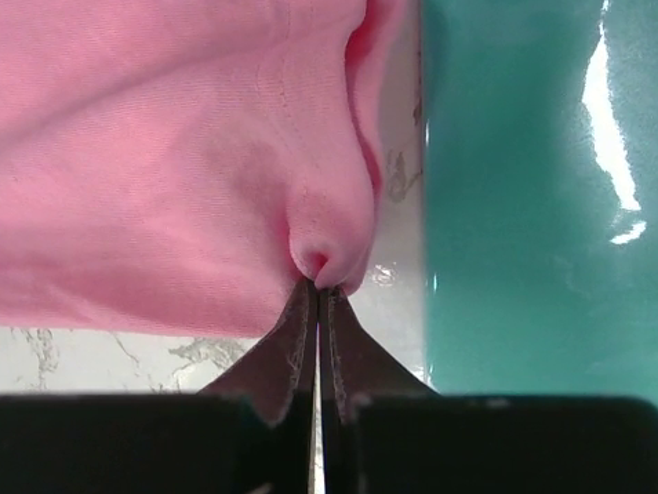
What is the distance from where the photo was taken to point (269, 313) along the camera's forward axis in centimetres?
17.0

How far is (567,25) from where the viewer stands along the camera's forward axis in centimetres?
11.4

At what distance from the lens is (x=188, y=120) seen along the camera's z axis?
150mm

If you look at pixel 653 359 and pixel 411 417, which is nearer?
pixel 411 417

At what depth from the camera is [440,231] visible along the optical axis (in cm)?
14.7

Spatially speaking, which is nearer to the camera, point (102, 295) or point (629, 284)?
point (629, 284)

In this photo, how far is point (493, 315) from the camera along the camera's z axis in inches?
6.05

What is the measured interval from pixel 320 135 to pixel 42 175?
0.099 m

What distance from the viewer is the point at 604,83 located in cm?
11.7

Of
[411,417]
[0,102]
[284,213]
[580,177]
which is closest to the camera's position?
[411,417]

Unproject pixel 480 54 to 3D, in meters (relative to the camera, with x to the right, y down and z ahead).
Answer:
(0.035, -0.044, 0.122)

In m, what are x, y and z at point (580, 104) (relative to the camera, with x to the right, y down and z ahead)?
(0.057, -0.032, 0.120)

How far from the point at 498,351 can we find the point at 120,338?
14.1 centimetres

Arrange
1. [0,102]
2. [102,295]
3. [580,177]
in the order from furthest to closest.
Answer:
[102,295], [0,102], [580,177]

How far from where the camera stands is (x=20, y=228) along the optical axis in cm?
18.8

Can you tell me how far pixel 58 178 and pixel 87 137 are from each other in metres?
0.020

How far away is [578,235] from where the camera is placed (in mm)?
135

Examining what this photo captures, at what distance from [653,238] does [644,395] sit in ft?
0.160

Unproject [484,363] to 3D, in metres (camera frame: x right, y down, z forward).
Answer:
(0.046, 0.035, 0.162)

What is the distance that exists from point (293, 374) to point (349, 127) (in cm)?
7.0

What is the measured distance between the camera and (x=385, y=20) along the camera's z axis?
12.4 cm

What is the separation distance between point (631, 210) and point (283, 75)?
9.1 cm

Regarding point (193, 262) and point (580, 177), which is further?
point (193, 262)
